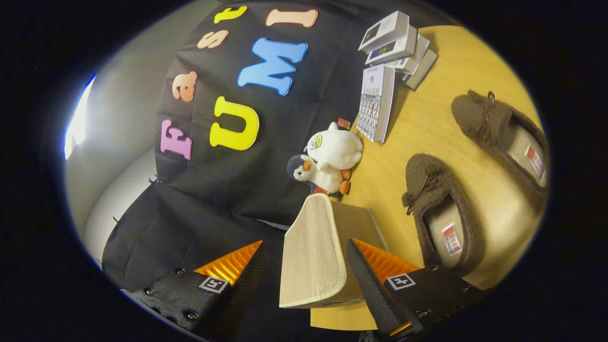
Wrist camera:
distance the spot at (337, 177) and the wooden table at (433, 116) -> 378 mm
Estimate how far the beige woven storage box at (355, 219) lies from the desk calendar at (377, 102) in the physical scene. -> 343 mm
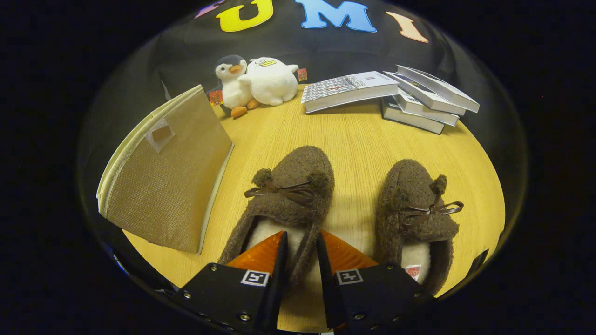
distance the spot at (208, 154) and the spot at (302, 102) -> 241 mm
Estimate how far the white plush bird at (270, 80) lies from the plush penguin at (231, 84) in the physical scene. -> 115 mm
